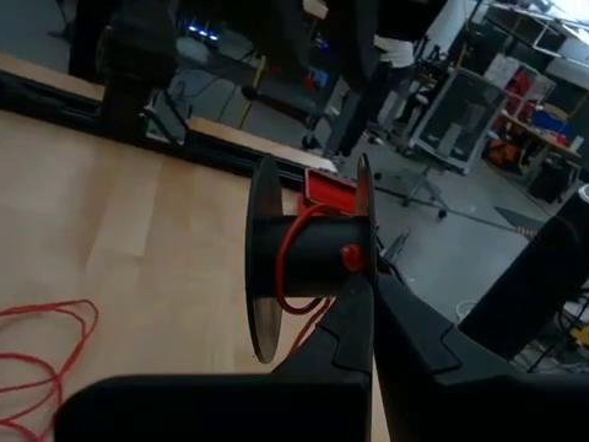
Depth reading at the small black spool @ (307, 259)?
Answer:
roughly 12 centimeters
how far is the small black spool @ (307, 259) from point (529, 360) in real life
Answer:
roughly 212 centimeters
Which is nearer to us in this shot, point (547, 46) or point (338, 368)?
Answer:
point (338, 368)
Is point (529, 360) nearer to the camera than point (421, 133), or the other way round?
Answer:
point (529, 360)
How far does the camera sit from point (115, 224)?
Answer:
roughly 42 centimeters
